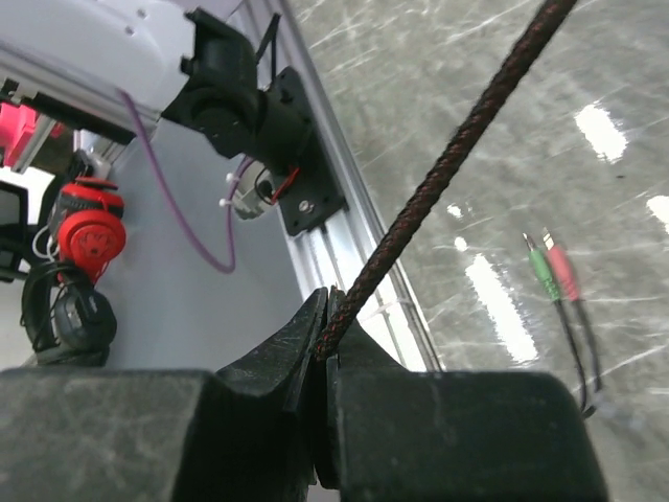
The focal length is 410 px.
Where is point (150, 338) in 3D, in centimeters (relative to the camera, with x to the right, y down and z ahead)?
(-25.1, 11.7, 53.3)

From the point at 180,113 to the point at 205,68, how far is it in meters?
0.041

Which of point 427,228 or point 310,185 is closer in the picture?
point 427,228

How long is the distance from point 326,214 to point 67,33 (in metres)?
0.228

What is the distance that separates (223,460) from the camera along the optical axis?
38 millimetres

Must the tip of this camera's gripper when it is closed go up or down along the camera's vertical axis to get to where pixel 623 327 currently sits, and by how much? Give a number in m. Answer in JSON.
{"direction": "down", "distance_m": 0.026}

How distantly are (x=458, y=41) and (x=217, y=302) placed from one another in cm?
35.3

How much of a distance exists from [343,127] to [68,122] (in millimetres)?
496

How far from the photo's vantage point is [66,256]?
1.938 feet

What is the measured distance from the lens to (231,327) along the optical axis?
0.435 metres

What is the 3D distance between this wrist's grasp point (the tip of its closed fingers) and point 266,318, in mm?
271

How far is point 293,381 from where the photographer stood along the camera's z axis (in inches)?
2.80

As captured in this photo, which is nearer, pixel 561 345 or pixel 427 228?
pixel 561 345

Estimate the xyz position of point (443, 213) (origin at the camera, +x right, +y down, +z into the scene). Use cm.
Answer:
(7.8, -2.7, 31.5)

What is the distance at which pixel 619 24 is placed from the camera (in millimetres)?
267

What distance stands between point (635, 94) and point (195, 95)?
29.7cm

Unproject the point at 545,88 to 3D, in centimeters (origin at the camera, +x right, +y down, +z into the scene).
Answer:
(14.3, -11.3, 28.8)

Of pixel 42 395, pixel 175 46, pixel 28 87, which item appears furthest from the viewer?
pixel 28 87

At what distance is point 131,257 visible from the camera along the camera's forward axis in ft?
2.019

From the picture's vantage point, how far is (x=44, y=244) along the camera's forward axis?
768 mm

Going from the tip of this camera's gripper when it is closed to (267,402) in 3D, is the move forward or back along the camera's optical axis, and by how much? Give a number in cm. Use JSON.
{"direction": "back", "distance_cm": 10.6}

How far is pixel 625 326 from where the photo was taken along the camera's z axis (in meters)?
0.229

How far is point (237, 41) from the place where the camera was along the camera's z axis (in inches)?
12.94

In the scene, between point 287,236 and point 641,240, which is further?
point 287,236

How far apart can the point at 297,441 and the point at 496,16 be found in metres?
0.363

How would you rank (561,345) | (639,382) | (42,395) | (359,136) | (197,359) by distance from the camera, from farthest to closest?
(197,359) > (359,136) > (561,345) > (639,382) > (42,395)

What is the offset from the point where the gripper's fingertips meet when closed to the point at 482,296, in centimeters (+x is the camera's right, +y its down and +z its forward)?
(10.2, 1.4, 13.3)
